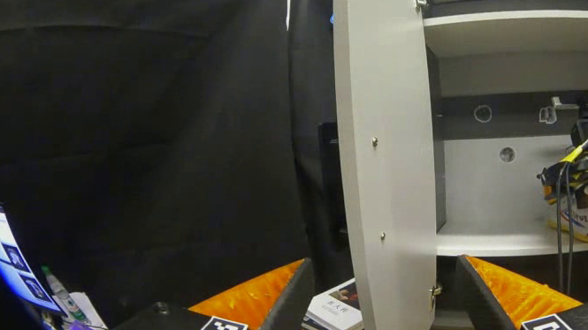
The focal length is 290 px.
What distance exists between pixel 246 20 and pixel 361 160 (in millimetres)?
895

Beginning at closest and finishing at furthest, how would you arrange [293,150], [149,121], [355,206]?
[355,206] → [149,121] → [293,150]

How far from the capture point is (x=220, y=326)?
0.084 meters

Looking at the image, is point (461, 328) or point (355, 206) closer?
point (355, 206)

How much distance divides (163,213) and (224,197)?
20.8 cm

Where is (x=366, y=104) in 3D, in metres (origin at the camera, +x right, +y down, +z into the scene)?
(0.057, -0.055, 0.215)

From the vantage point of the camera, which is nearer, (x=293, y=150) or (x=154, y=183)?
(x=154, y=183)

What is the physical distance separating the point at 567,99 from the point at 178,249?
1078 millimetres

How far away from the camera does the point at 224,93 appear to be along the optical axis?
2.785 feet

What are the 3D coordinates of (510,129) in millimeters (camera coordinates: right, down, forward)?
(456, -82, 468)

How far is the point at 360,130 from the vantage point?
20.7cm

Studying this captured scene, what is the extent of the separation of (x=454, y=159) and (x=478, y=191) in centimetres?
10.7

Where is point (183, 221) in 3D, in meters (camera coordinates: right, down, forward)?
(-0.330, 0.182, 0.764)

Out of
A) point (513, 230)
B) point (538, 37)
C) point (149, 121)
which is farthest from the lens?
point (149, 121)

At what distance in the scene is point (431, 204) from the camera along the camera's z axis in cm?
37.5

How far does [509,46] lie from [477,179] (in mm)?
352

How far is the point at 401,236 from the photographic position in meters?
0.274

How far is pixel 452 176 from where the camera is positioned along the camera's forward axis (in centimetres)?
56.9

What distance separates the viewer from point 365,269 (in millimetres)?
215

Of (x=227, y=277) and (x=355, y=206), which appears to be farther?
(x=227, y=277)

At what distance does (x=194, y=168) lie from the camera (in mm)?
793

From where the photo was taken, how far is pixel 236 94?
0.878 m

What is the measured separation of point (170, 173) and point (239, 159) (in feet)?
0.779
